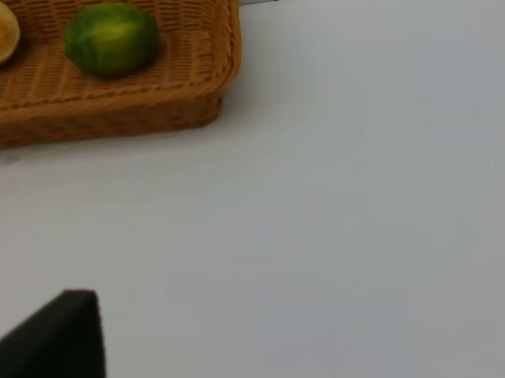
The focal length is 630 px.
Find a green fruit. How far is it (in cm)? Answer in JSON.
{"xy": [112, 37], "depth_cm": 54.7}
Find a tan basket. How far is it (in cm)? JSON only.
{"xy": [121, 107], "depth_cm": 48.6}
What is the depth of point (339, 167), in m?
0.50
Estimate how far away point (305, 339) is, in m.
0.40
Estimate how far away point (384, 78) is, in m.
0.57
